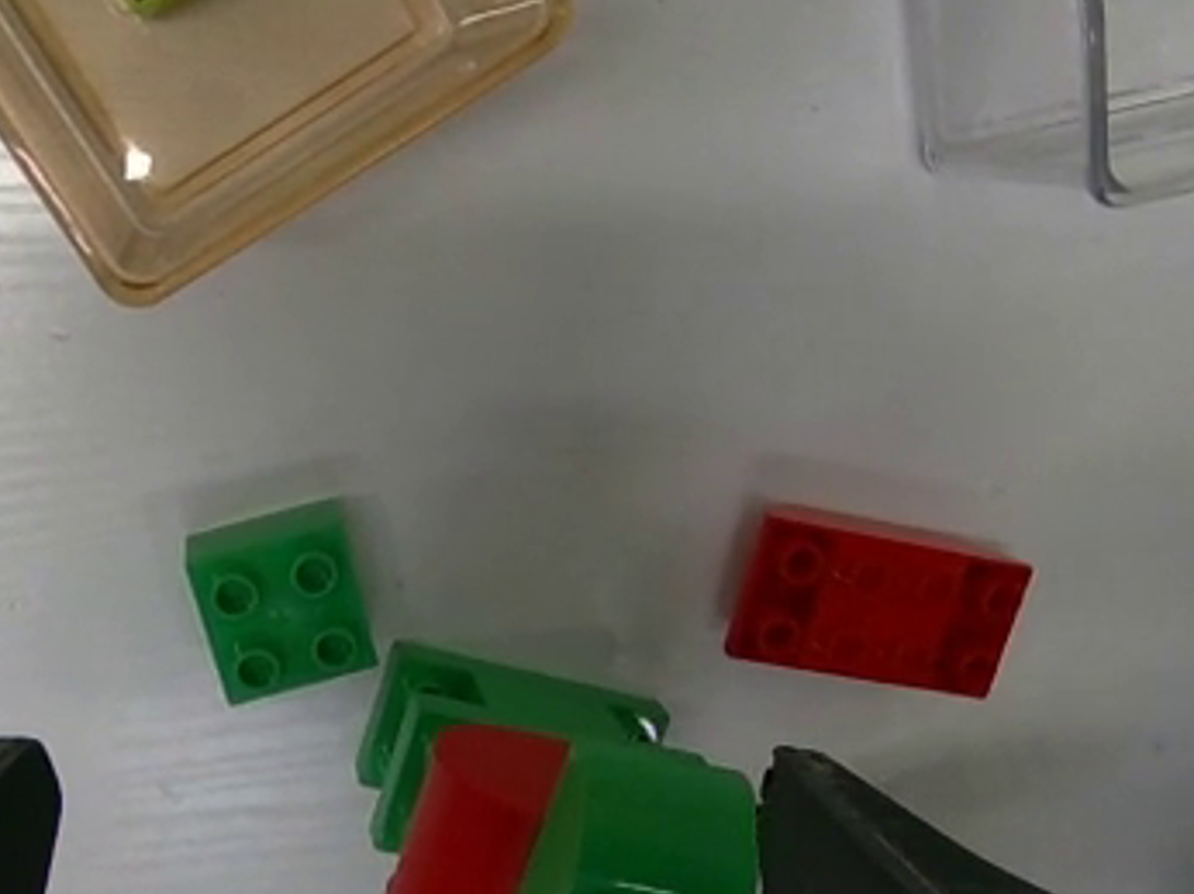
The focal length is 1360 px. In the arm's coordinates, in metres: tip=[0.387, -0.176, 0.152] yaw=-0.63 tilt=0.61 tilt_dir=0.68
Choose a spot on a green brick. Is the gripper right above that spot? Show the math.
Green brick: pixel (274, 578)
Going straight down, the gripper lands at: (298, 529)
Error right in the image: about -0.004 m
Error up in the image: about -0.009 m
Image right, in the arm's axes = (cos(yaw), sin(yaw)) = (cos(-0.63), sin(-0.63)) = (0.808, -0.589)
Image up, in the arm's axes = (-sin(yaw), cos(yaw)) = (0.589, 0.808)
Move = error right * image right + error up * image up = -0.004 * (0.808, -0.589) + (-0.009) * (0.589, 0.808) = (-0.009, -0.005) m
Target = tip + move = (0.387, -0.176) + (-0.009, -0.005) = (0.378, -0.181) m
Distance to move = sqrt((-0.009)^2 + (-0.005)^2) = 0.010 m
Lined up (within 0.02 m)? 0.010 < 0.02, so yes
